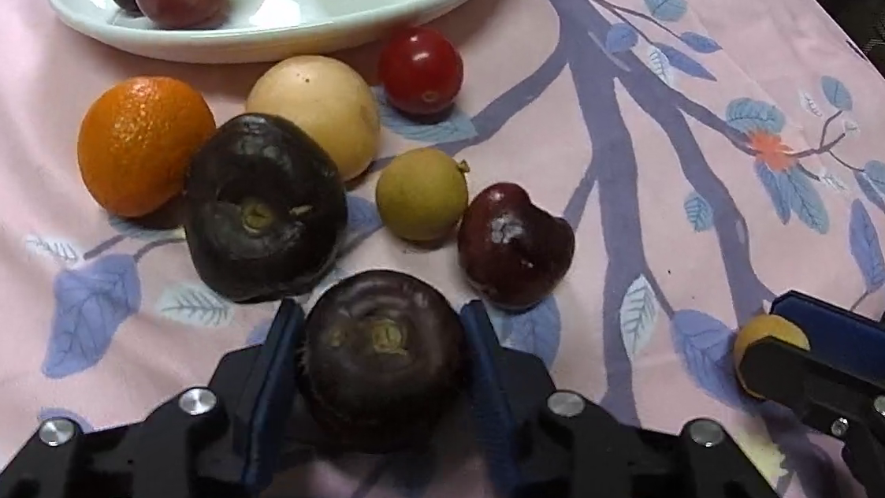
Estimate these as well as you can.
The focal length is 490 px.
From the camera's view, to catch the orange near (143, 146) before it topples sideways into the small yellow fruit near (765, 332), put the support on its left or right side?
Right
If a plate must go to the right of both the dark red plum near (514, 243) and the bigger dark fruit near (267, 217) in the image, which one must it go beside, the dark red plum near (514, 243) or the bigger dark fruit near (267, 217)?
The dark red plum
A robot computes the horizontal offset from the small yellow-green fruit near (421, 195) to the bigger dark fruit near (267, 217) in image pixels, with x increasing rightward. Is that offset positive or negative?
Negative
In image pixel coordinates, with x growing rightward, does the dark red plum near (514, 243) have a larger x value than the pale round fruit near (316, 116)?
Yes
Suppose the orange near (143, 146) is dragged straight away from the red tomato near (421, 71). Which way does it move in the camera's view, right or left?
Left
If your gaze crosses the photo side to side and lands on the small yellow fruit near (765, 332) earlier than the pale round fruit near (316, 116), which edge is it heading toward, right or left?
Left
